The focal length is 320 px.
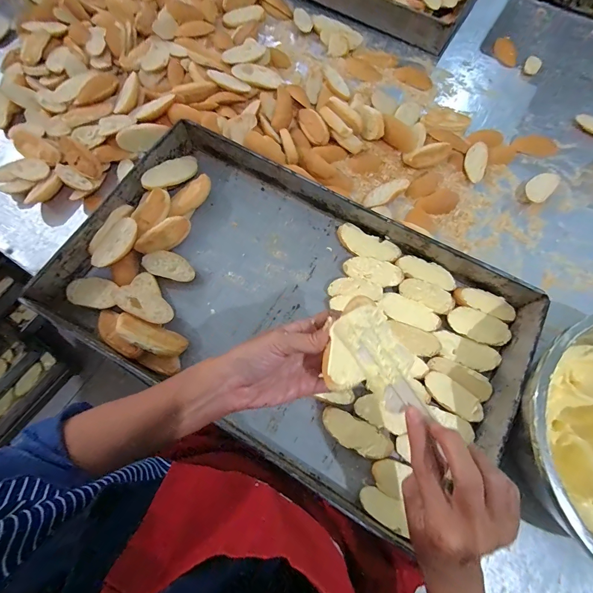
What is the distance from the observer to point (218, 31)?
25.44 inches

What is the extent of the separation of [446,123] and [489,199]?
0.164m

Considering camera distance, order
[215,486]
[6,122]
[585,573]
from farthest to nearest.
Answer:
[6,122] → [585,573] → [215,486]

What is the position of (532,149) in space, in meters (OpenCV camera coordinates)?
(0.437, -0.274, 0.590)

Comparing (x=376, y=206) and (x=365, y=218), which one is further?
(x=376, y=206)

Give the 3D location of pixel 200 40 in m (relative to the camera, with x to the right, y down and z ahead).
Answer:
(-0.194, -0.513, 0.638)

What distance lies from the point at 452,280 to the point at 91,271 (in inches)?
21.87

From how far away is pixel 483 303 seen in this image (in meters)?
0.471

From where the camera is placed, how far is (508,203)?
0.550 metres

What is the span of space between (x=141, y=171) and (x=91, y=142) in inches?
5.24

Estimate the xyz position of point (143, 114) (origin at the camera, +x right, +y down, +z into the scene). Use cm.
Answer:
(-26.0, -30.9, 54.0)

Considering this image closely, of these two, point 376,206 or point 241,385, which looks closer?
point 241,385

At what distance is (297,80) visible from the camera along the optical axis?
0.629 meters

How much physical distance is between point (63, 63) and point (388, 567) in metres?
0.955

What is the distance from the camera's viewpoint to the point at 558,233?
0.528m

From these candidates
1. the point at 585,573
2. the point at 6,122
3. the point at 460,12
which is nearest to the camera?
the point at 585,573

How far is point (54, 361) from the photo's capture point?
0.891 m

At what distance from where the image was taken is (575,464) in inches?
15.23

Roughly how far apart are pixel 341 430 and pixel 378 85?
638 millimetres

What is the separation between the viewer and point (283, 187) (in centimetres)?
54.9

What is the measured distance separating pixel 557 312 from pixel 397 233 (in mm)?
276

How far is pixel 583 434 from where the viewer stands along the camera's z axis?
0.398 meters

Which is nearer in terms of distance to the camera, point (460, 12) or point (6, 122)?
point (6, 122)
